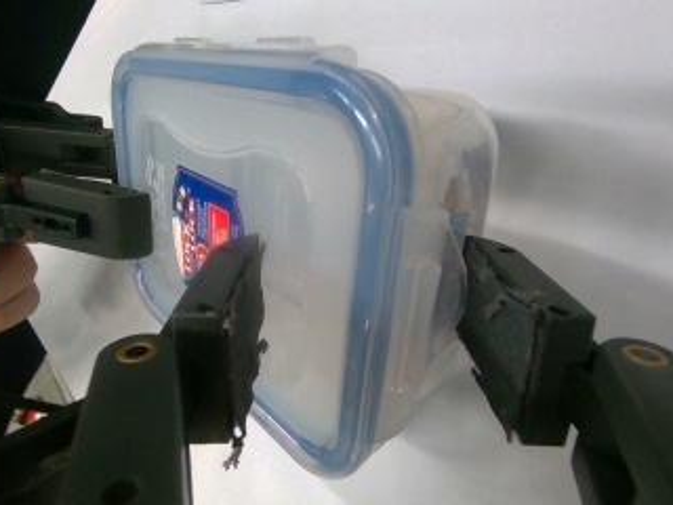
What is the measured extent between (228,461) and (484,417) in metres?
0.098

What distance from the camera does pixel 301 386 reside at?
92 mm

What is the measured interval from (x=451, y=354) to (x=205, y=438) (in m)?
0.074

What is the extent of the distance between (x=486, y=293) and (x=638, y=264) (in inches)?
2.14

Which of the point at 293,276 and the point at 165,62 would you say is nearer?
the point at 293,276

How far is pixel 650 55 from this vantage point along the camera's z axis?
0.426ft

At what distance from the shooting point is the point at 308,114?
80 millimetres

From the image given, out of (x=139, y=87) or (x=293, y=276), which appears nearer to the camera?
(x=293, y=276)

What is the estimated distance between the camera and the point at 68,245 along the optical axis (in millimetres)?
148

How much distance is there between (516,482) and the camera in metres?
0.117

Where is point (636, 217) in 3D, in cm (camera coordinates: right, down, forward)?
(7.7, -0.9, 12.0)

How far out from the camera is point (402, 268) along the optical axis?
0.075 meters

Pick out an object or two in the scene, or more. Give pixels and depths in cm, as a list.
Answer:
- label [200,226]: 12.3 cm

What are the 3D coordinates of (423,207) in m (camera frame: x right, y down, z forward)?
(0.014, -0.007, 0.073)

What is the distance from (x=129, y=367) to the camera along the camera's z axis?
6.0 centimetres

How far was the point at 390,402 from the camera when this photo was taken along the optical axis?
0.085 m

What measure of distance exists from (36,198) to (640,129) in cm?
18.0

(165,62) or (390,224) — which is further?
(165,62)
